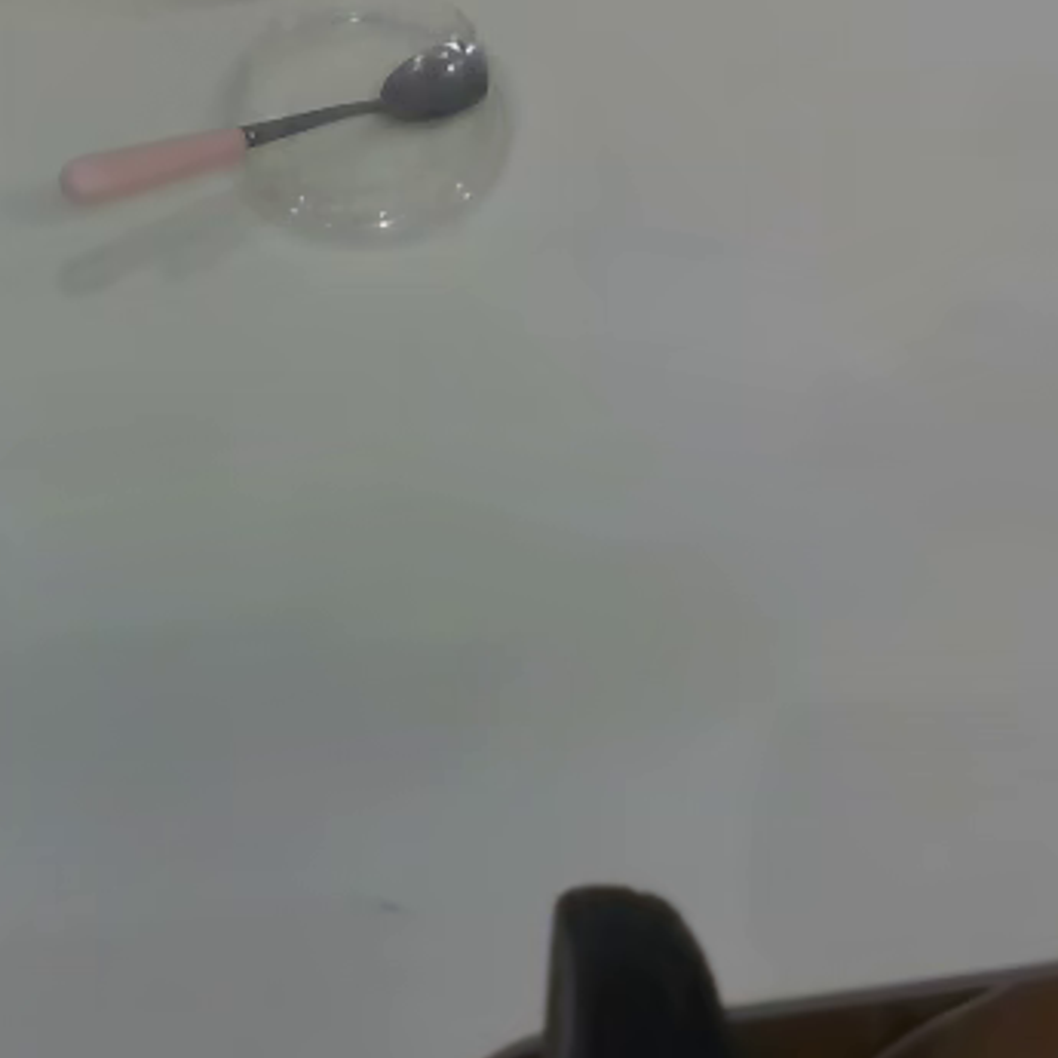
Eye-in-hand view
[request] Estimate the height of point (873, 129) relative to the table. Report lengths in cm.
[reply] ~0.0 cm
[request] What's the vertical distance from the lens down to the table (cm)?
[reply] ~46.3 cm
